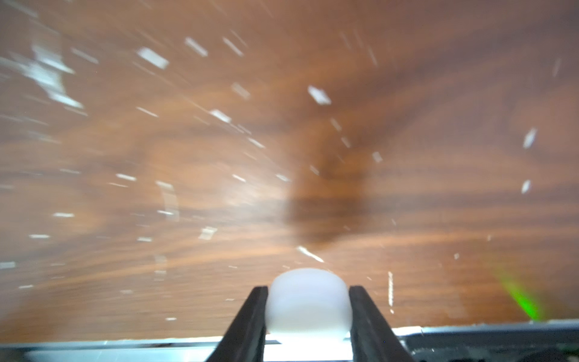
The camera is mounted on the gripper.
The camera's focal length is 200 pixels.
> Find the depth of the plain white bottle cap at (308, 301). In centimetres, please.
About 8.0 cm.
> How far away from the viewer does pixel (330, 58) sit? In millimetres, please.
90 mm, roughly.
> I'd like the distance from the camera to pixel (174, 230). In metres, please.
Roughly 0.134 m from the viewpoint.
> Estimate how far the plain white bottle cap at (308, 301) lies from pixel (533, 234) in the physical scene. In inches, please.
5.2 in or so.
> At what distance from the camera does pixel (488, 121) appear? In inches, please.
That's 3.7 in.
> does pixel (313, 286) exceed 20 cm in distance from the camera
No
